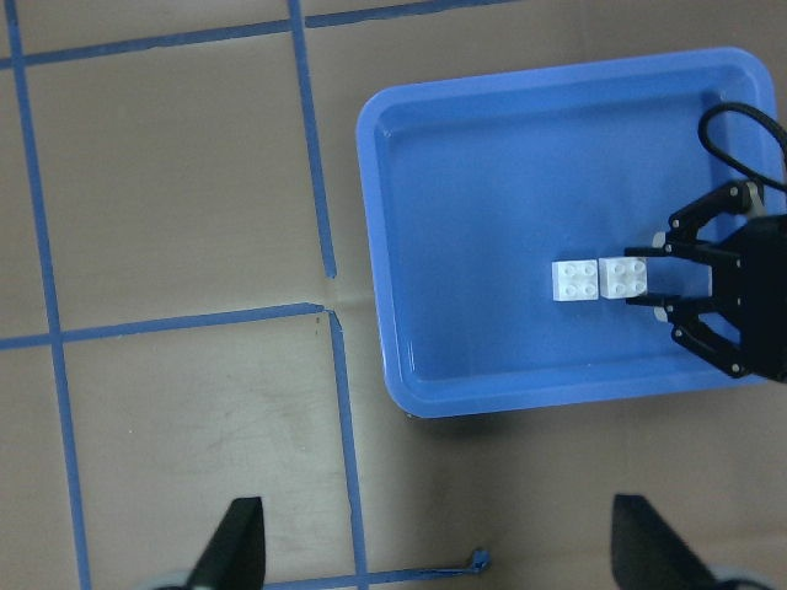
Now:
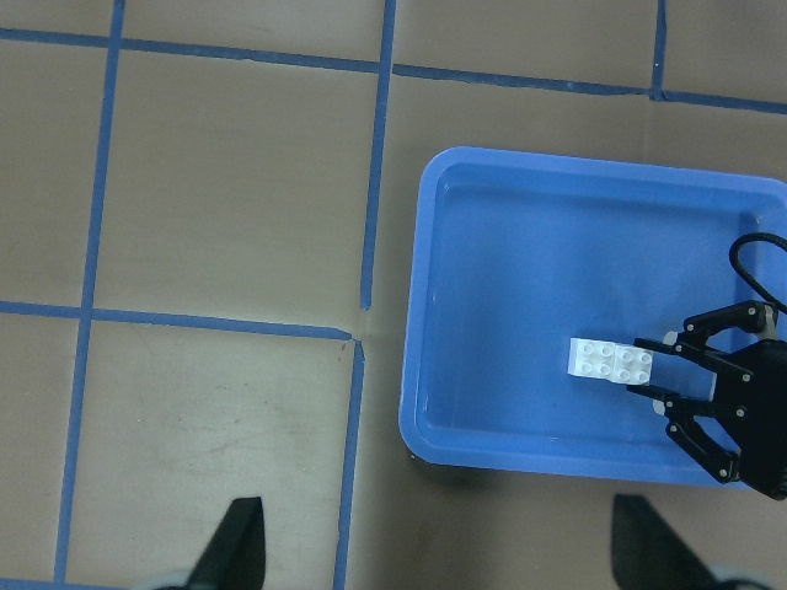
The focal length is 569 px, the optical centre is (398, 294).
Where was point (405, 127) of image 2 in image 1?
[332, 80]
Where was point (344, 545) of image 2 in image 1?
[360, 515]
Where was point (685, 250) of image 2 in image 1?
[652, 145]
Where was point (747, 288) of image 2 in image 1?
[723, 167]
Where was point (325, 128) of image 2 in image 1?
[250, 99]
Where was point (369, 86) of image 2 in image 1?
[285, 46]
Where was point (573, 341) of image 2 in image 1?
[554, 265]
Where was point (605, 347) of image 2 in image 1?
[587, 265]
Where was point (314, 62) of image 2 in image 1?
[224, 32]
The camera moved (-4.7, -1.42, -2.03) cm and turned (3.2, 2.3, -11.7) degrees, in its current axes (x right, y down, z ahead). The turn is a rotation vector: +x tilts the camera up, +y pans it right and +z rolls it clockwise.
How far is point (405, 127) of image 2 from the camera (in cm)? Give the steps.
In image 1: (332, 80)
Lens distortion: small
Corrected for the turn = (332, 80) rotated by (-3.2, -2.3, 11.7) degrees = (351, 104)
Parallax in x = 351 - 405 = -54 px
Pixels from centre = 351 - 398 = -47 px
Depth = (focal length · move right - pixels from centre · move ahead) / parallax = (569 · (-4.7) - (-47) · (-2.03)) / (-54) = (-2674.3 - 95.41) / (-54) = -2769.71 / (-54) = 51.3 cm
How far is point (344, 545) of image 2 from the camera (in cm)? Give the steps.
In image 1: (360, 515)
Lens distortion: small
Corrected for the turn = (360, 515) rotated by (-3.2, -2.3, 11.7) degrees = (287, 538)
Parallax in x = 287 - 344 = -57 px
Pixels from centre = 287 - 398 = -111 px
Depth = (focal length · move right - pixels from centre · move ahead) / parallax = (569 · (-4.7) - (-111) · (-2.03)) / (-57) = (-2674.3 - 225.33) / (-57) = -2899.63 / (-57) = 50.9 cm
